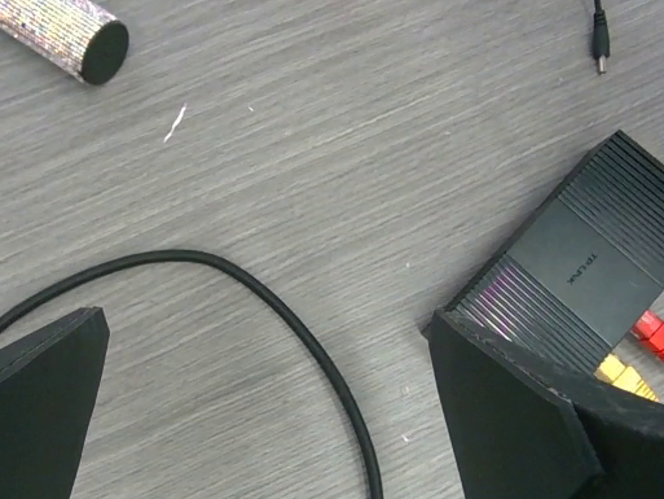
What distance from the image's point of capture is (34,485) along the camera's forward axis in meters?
0.10

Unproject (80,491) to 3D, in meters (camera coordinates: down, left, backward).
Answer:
(0.115, 0.119, -0.251)

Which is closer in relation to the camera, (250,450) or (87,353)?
(87,353)

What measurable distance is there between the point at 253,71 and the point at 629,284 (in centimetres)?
22.0

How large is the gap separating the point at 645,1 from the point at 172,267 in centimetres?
31.3

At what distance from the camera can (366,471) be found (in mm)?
263

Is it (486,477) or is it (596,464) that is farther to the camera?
(486,477)

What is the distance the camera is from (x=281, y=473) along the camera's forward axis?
262 millimetres

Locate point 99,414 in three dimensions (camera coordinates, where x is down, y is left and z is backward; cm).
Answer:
(8.0, 11.4, -26.0)

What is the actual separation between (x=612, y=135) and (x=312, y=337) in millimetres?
180

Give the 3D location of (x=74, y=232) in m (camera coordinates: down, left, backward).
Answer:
(-0.009, 0.136, -0.281)

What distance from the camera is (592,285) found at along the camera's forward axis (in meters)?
0.27

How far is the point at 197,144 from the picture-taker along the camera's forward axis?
0.984 ft

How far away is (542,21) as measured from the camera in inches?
13.30

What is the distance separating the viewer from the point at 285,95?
312 millimetres

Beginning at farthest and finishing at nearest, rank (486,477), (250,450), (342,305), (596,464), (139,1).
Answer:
(139,1), (342,305), (250,450), (486,477), (596,464)

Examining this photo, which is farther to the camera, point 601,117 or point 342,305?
point 601,117

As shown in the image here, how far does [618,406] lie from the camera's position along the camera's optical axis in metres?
0.09

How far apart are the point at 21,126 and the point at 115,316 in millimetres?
122

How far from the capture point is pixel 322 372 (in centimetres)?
27.6

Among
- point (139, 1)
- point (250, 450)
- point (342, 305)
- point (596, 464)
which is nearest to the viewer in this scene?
point (596, 464)

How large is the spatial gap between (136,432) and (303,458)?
8.1 cm

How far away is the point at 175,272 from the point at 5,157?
0.12 metres
